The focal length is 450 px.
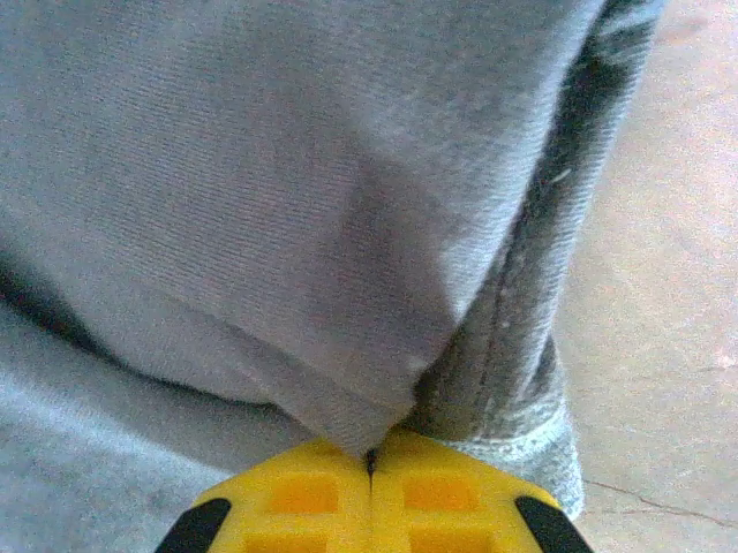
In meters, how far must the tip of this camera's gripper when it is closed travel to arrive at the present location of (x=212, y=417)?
0.034

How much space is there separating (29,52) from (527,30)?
82 mm

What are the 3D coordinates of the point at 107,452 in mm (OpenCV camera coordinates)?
(-57, 39, 101)

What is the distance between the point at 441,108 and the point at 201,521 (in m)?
0.063

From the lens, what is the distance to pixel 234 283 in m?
0.075

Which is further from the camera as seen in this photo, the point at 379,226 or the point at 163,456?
the point at 163,456

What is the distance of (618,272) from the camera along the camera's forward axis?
6.8cm

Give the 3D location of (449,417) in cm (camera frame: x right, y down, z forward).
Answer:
(1.5, 2.4, 7.8)

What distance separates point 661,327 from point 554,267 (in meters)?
0.019

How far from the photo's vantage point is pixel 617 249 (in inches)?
2.64

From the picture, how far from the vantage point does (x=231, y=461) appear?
91mm

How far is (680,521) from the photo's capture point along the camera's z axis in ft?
0.249

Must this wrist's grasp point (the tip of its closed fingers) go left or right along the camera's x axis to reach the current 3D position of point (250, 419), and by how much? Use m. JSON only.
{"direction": "left", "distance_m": 0.024}

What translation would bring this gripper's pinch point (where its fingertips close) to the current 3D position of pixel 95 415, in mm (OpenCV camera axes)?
(-60, -5, 5)

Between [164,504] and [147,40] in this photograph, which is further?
[164,504]

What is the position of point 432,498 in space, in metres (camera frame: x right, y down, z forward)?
(0.011, 0.034, 0.070)

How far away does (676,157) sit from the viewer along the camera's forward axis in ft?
0.200

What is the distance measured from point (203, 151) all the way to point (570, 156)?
56 millimetres

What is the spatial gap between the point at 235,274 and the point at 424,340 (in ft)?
0.107

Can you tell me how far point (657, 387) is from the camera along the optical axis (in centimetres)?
7.1

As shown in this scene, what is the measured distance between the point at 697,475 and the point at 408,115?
0.240 feet

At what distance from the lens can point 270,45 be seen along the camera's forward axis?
0.217 feet

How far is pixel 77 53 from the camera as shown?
7.6 centimetres
